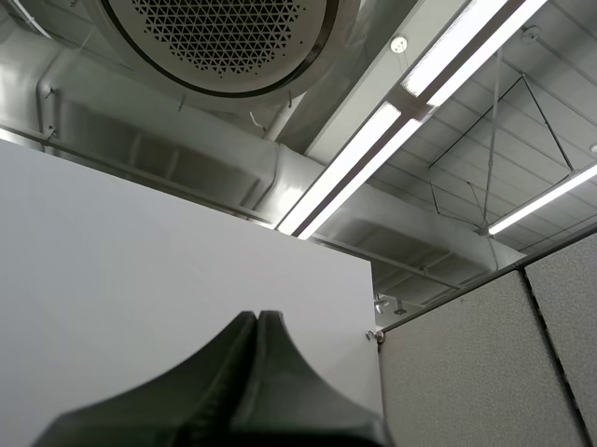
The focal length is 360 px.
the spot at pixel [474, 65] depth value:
1.33 metres
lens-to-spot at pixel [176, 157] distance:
1.95 metres
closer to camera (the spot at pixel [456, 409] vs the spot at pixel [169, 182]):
the spot at pixel [456, 409]
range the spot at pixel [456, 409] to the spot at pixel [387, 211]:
1.91 metres
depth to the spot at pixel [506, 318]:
0.44 metres
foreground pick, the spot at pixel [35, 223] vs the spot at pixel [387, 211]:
the spot at pixel [35, 223]
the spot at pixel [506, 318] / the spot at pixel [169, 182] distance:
2.00 metres
